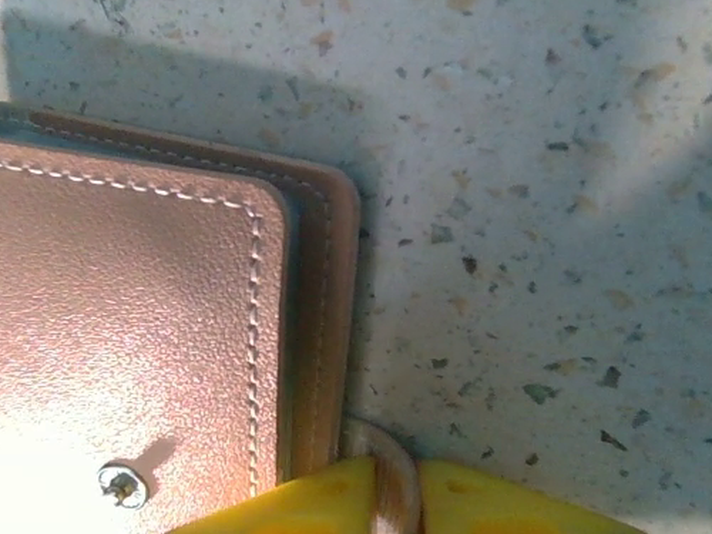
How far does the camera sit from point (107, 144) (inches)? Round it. 3
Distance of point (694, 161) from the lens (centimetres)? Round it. 6
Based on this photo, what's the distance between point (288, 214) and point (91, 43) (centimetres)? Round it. 5
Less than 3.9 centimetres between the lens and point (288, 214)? no
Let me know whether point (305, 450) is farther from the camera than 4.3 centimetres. yes
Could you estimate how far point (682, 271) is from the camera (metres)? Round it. 0.06
